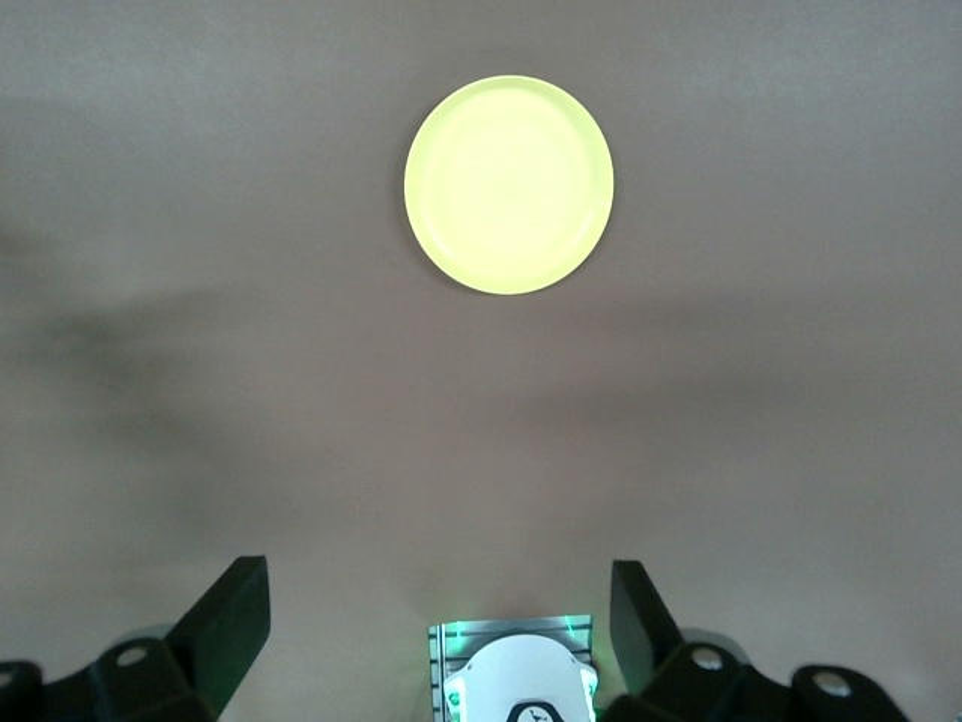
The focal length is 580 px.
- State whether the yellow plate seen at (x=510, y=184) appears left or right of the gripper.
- Right
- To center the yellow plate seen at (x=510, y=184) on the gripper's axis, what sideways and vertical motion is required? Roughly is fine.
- Right by 0.04 m; up by 0.18 m
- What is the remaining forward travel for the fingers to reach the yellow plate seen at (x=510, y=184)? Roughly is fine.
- Approx. 0.38 m
